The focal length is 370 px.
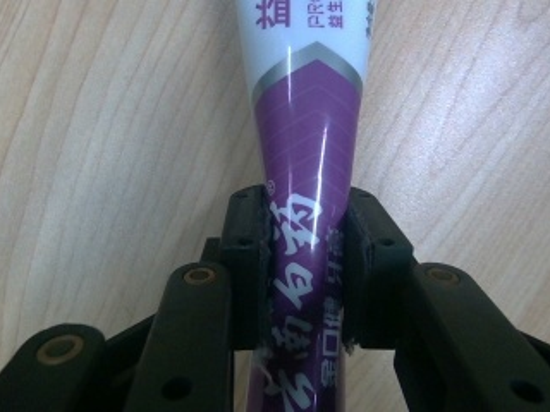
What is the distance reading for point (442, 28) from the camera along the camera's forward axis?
11.0 centimetres

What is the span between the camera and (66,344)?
0.196ft

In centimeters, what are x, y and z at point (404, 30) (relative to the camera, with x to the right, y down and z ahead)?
(3.8, -5.2, 11.0)

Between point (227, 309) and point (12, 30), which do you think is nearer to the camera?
point (227, 309)

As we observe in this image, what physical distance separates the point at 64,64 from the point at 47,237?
5.5 centimetres

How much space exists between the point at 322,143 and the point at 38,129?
91 millimetres

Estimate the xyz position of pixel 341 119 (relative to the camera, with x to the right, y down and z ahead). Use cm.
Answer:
(1.4, -1.9, 8.2)

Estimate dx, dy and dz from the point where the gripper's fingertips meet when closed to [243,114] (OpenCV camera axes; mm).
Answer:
(-16, -30, 1)

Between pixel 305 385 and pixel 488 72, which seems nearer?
pixel 305 385

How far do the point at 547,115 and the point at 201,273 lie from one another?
0.362 feet

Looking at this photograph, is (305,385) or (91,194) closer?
(305,385)

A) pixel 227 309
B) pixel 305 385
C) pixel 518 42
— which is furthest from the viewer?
pixel 518 42

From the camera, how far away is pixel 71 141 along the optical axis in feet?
0.376

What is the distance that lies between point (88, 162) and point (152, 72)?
34mm

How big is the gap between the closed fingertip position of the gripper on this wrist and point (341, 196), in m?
0.028

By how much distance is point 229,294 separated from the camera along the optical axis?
6.8cm

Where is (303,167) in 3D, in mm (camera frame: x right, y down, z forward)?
(6, -9, 83)

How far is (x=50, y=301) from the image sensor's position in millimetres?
119

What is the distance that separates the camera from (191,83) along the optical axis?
0.113 metres

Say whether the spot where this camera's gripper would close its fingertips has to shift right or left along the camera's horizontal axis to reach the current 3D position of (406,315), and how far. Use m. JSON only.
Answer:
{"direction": "right", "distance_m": 0.019}

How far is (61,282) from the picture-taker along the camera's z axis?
11.9cm

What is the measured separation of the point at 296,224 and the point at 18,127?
0.095 m

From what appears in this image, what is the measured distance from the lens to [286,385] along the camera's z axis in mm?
85

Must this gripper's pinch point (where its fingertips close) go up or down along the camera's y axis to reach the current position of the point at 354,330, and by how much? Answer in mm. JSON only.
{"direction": "down", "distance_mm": 25}

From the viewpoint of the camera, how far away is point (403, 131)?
0.113m

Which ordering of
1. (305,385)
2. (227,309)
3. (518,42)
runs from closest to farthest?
1. (227,309)
2. (305,385)
3. (518,42)

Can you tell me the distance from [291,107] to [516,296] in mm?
94
